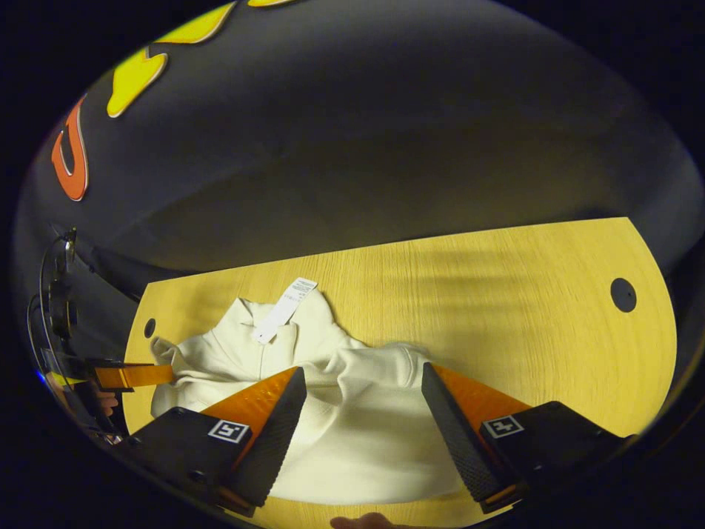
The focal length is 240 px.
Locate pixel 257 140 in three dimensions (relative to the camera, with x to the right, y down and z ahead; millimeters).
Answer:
(-101, -147, 203)

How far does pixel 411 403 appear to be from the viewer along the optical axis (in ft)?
0.595

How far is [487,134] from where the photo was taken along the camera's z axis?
0.175m

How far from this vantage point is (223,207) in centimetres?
29.2

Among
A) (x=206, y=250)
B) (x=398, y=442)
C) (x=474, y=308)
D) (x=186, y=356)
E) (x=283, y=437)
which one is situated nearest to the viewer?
(x=283, y=437)

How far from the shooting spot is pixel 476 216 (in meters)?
0.289

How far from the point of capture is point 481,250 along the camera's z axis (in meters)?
0.279

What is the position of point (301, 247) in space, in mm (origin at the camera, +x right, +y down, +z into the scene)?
(-81, -32, 372)

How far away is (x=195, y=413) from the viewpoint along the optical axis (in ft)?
0.213

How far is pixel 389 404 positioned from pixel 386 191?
26.0cm

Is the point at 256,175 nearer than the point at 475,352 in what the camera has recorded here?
No

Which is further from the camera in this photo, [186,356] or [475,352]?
[186,356]

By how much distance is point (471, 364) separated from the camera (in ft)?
0.661

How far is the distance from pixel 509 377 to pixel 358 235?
0.933 feet

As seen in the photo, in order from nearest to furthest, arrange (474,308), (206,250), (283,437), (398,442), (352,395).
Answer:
(283,437) < (398,442) < (352,395) < (474,308) < (206,250)

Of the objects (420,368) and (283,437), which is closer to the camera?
(283,437)

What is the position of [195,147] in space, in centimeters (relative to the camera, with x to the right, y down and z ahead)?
(-18.3, -15.4, 19.8)

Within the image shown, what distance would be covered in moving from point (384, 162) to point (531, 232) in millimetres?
236

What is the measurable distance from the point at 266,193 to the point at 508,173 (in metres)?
0.293

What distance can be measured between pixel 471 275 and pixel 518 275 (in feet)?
0.209

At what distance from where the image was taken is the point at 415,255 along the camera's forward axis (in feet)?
1.007

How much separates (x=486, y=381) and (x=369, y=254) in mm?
238

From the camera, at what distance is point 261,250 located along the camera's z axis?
37.9 centimetres
